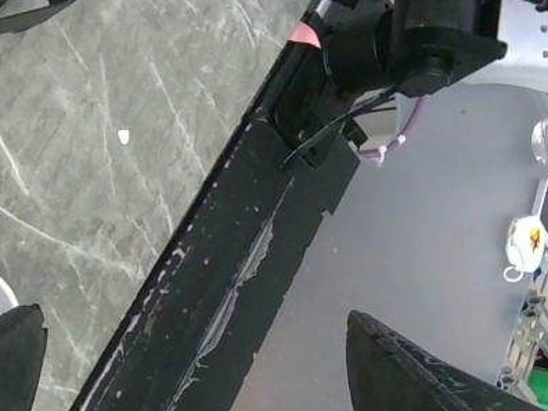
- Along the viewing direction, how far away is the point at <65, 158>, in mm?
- I'd say 382 mm.
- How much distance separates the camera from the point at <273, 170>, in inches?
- Around 19.9 in.
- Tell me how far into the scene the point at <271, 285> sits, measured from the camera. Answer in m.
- 0.498 m or so.
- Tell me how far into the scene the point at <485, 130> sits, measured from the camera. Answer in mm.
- 749 mm, roughly.
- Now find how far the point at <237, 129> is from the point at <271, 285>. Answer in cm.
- Looks like 13.2 cm.
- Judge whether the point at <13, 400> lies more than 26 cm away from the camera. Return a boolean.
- False
